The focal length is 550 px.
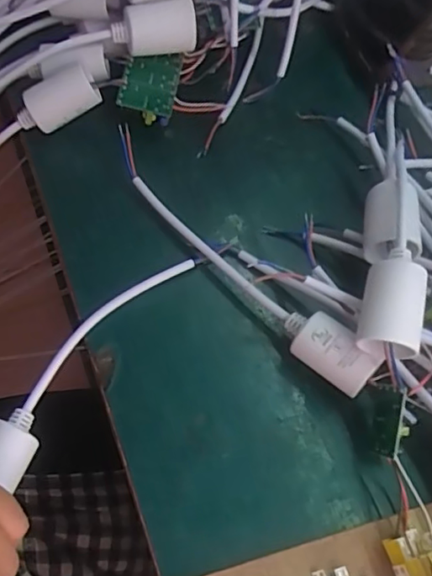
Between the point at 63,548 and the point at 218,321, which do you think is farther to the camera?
the point at 63,548

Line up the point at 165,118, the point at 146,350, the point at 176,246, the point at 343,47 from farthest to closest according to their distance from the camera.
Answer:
the point at 343,47
the point at 165,118
the point at 176,246
the point at 146,350

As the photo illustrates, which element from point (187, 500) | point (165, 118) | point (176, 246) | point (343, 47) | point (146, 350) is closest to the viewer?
point (187, 500)

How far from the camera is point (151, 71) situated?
38.8 centimetres

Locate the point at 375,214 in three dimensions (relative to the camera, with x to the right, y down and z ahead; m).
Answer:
(0.089, -0.040, 0.331)

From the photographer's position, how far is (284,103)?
41.9 cm

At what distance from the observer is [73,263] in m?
0.342

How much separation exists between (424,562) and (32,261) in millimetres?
949

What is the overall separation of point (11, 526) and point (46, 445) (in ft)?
0.922

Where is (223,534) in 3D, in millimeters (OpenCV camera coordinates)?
(4, 121, 260)

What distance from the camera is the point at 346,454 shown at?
0.961 feet

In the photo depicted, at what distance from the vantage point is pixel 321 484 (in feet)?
0.921

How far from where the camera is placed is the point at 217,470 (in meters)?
0.276

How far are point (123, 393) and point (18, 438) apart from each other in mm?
59

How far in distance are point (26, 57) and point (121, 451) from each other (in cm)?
27.4

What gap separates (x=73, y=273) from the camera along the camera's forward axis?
33.9cm

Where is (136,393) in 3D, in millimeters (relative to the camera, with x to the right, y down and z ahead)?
(-43, 57, 292)

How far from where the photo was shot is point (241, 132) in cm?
40.1

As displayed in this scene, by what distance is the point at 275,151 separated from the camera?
1.312ft

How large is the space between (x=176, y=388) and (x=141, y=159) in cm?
15.5

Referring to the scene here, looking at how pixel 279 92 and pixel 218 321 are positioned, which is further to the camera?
pixel 279 92

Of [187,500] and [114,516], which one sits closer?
[187,500]

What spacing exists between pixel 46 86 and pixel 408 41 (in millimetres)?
245
